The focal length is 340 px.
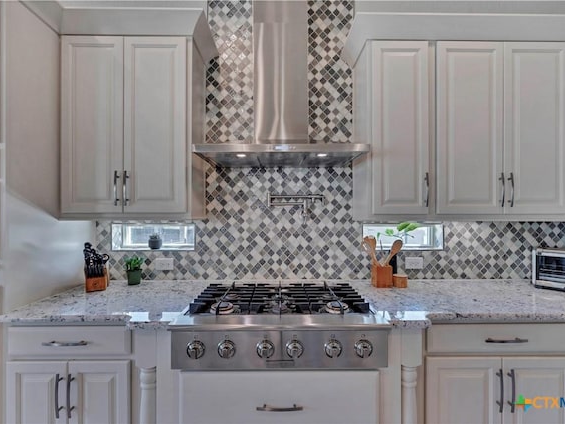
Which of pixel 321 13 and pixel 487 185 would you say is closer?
pixel 487 185

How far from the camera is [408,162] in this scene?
1.92 m

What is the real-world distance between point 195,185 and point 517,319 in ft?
5.88

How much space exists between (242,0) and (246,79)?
54 cm

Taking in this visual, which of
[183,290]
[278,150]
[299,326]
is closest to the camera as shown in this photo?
[299,326]

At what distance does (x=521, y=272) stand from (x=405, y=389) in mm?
1412

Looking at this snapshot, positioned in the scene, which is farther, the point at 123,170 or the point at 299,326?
the point at 123,170

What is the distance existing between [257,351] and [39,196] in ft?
4.56

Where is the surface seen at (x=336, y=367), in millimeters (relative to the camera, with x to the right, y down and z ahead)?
(232, 667, 1439)

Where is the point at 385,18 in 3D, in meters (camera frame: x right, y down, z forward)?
(0.58, -1.09, 1.89)

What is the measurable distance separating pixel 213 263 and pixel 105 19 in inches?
62.0

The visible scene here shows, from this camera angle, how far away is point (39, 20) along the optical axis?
1.77 metres

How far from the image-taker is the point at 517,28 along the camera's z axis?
1923 millimetres

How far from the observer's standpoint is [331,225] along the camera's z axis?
2298mm

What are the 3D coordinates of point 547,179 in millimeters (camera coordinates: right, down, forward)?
(1521, -185, 1933)

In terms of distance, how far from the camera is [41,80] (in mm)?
1779

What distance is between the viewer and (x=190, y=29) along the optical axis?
6.20 ft

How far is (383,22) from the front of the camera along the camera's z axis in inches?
74.6

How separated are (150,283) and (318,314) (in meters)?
1.23

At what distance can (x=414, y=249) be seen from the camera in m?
2.31

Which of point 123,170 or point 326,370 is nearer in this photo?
point 326,370

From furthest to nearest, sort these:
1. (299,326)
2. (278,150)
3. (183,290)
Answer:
(183,290), (278,150), (299,326)

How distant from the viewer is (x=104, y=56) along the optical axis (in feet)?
6.25
